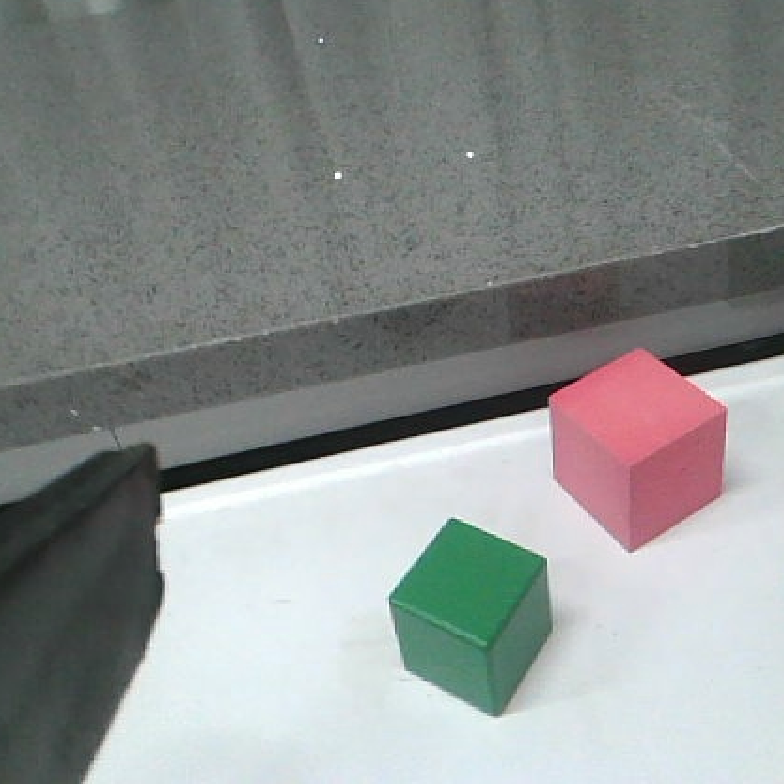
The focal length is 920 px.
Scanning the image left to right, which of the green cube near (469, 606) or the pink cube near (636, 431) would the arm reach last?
the pink cube
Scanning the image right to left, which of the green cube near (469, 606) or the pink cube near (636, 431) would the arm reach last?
the green cube
